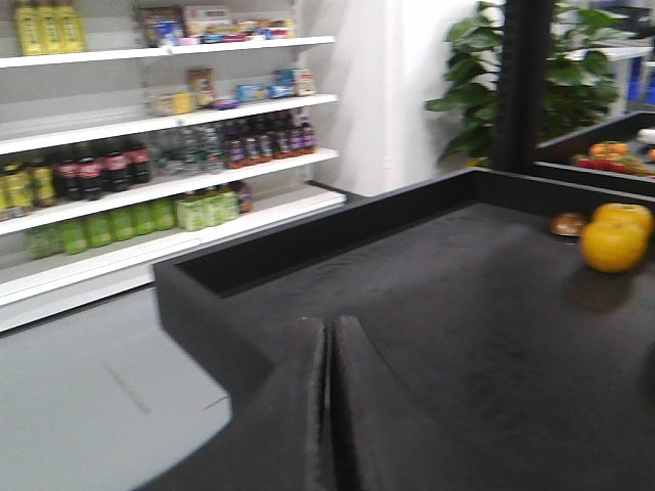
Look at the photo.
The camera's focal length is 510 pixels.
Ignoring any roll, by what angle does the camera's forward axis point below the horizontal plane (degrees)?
about 24 degrees
